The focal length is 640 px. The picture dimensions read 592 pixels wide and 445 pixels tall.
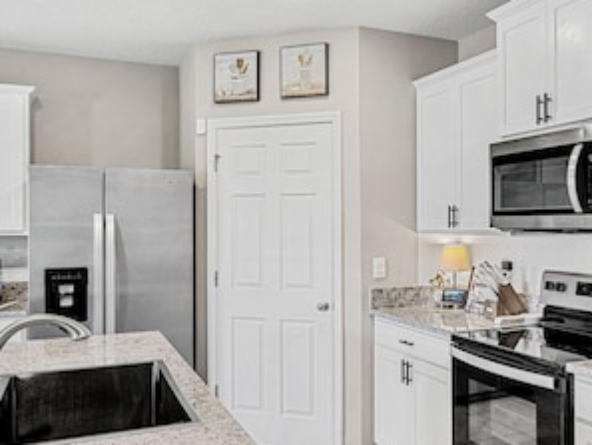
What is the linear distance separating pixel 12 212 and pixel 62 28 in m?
1.18

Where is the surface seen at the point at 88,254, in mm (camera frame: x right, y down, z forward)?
(-1188, 188, 3970)

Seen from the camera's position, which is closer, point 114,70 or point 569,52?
point 569,52

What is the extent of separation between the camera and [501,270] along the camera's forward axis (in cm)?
356

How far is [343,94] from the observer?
3930 millimetres

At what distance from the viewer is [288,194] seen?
4.06m

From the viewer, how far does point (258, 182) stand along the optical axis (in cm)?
413

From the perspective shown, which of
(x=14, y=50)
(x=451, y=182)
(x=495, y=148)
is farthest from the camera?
(x=14, y=50)

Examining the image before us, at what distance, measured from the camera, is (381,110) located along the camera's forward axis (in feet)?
12.9

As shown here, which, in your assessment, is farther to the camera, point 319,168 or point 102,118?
point 102,118

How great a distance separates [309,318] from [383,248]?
2.05 ft

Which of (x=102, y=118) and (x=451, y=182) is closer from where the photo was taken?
(x=451, y=182)

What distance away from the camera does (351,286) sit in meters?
3.88

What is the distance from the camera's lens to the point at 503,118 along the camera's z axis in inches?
117

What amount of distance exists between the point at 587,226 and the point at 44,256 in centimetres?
297

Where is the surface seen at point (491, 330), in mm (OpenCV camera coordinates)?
(921, 505, 2919)

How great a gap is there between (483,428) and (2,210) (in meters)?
3.21

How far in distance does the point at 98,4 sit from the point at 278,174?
1.36 meters

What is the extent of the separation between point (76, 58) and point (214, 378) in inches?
95.9

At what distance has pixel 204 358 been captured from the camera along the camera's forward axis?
433 cm

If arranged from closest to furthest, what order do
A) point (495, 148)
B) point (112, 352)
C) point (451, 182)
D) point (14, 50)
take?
point (112, 352) < point (495, 148) < point (451, 182) < point (14, 50)

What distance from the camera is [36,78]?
468 centimetres

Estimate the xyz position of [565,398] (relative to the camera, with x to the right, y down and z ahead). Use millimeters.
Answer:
(959, 625, 2176)
